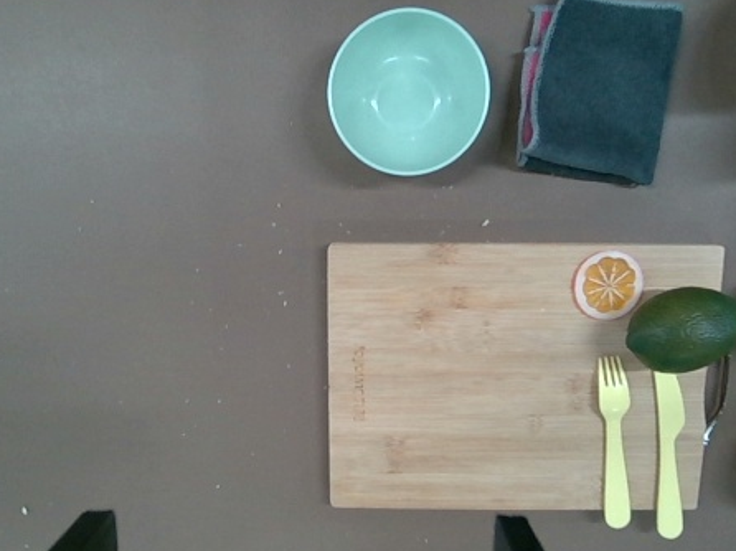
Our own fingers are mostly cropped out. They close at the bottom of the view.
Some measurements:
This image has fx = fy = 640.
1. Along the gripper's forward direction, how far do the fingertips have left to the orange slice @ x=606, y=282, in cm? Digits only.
36.6
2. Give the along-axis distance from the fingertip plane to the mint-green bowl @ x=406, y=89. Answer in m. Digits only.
0.368
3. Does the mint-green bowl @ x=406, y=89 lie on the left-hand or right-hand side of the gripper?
right
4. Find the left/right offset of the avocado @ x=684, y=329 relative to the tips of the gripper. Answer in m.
0.262 to the right
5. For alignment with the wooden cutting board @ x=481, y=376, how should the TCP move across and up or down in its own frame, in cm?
12.3 to the right, then 5.2 down
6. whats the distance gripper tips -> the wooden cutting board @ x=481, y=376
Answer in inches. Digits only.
15.8
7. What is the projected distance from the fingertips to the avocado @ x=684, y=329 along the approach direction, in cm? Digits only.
31.3
